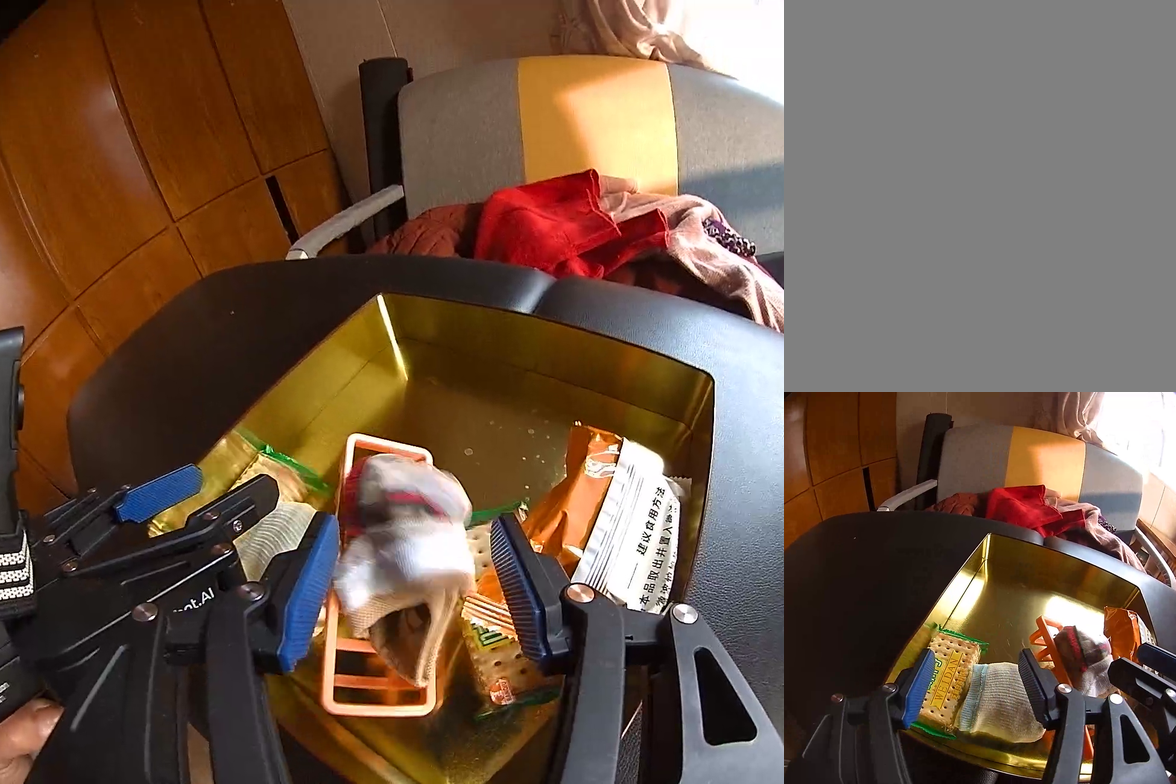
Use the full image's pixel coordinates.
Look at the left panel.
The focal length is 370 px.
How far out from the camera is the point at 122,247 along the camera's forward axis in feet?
2.584

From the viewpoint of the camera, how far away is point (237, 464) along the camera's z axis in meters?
0.249

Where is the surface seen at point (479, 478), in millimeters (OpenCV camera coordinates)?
(55, 54, 226)

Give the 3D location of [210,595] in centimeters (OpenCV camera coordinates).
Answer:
(-5.8, 6.1, 9.2)

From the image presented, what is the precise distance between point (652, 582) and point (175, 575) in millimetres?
169

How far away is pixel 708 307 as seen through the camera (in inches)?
11.32

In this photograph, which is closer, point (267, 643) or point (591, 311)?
point (267, 643)

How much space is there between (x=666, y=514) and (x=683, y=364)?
11.2cm

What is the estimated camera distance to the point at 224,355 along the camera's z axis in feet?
1.525

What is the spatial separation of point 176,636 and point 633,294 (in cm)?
43.7

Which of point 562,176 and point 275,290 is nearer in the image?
point 275,290

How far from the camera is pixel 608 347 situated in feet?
0.700

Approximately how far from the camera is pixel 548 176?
0.728 meters

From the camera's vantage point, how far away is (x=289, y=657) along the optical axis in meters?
0.060

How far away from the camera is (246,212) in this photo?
43.50 inches

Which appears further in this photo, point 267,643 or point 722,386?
point 722,386

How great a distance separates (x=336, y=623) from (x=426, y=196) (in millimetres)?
1073
